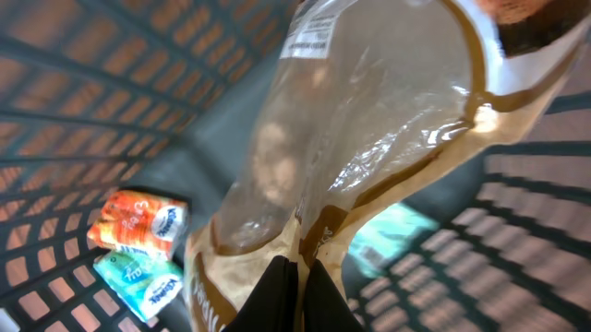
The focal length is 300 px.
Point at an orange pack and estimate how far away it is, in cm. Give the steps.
Pixel: (138, 227)
Endpoints: (102, 215), (180, 233)
Span in the image = √((180 − 102)² + (233 − 215)²) = 80 px
Actual span ≈ 7.4 cm
Distance from the camera = focal length × actual span ÷ span in the image = 300 × 7.4 ÷ 80 = 27.8 cm
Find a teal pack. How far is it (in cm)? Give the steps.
Pixel: (144, 279)
Endpoints: (122, 252), (167, 302)
Span in the image = √((167 − 122)² + (302 − 252)²) = 67 px
Actual span ≈ 6.5 cm
Distance from the camera = focal length × actual span ÷ span in the image = 300 × 6.5 ÷ 67 = 29.1 cm
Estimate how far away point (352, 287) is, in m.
0.297
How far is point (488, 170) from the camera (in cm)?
26.5
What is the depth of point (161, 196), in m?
0.312
